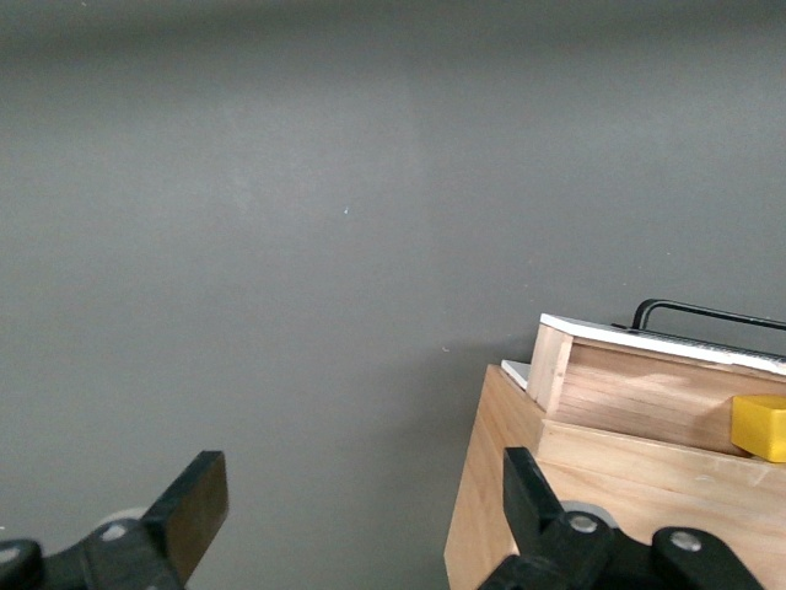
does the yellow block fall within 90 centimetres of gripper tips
Yes
